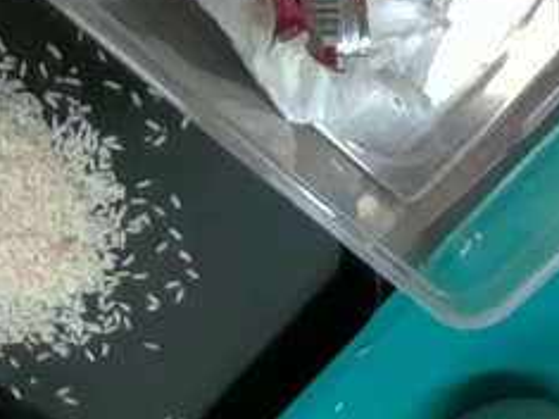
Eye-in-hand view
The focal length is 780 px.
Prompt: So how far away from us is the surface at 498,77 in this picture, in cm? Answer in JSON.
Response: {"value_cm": 33.4}

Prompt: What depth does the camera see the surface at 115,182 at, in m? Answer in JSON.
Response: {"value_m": 0.341}

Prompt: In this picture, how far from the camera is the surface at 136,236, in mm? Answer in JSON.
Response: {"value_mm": 349}

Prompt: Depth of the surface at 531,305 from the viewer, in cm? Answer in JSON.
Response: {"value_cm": 37.5}

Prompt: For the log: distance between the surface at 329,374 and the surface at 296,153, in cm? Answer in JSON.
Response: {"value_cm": 11.8}

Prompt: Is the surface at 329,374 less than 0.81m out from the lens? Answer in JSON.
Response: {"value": true}

